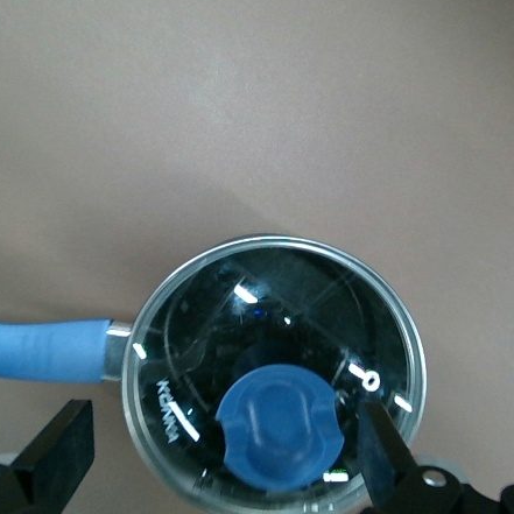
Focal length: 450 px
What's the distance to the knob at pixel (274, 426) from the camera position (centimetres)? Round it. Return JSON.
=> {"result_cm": 21}
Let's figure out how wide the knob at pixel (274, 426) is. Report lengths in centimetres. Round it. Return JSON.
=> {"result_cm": 5}
